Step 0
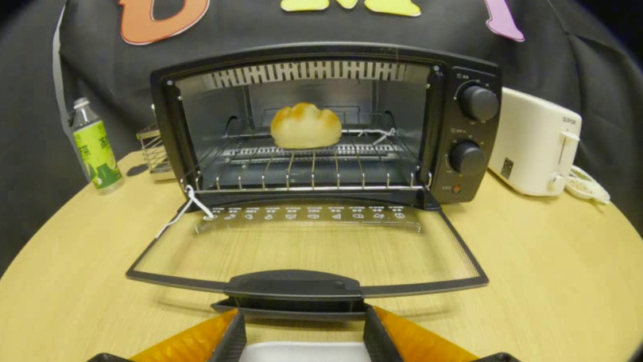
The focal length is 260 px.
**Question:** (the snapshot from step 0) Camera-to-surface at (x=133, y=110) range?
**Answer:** The depth of the surface at (x=133, y=110) is 54.0 centimeters.

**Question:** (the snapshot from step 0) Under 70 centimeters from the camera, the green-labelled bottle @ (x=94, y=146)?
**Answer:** yes

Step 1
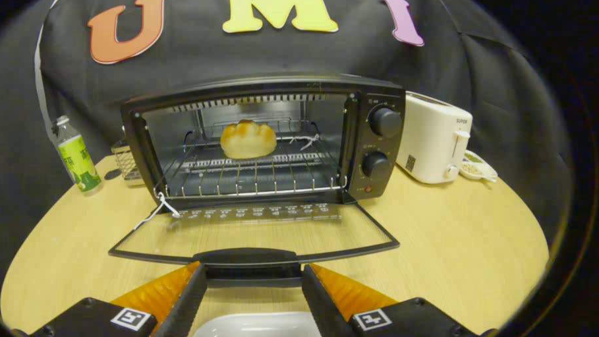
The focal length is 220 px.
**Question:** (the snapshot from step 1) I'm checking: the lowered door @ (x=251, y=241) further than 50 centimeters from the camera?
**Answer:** no

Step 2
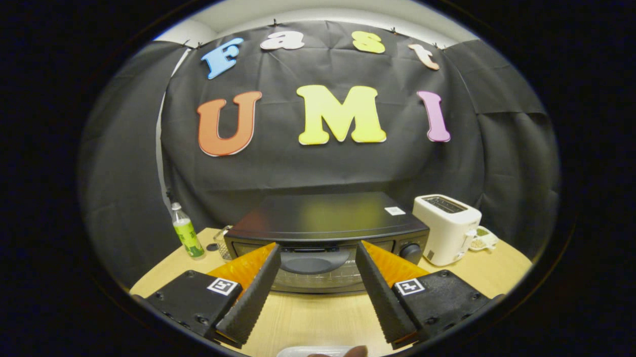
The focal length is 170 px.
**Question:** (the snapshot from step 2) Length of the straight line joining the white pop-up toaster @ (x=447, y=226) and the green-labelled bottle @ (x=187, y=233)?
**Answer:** The distance of the white pop-up toaster @ (x=447, y=226) from the green-labelled bottle @ (x=187, y=233) is about 66.0 centimeters.

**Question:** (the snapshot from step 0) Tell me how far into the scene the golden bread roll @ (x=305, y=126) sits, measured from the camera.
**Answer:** The golden bread roll @ (x=305, y=126) has a depth from the camera of 25.2 centimeters.

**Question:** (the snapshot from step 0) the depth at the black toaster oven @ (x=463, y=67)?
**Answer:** From the lens, the black toaster oven @ (x=463, y=67) is about 18.8 centimeters away.

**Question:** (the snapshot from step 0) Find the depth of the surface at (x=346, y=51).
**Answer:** The surface at (x=346, y=51) is at a depth of 18.9 centimeters.

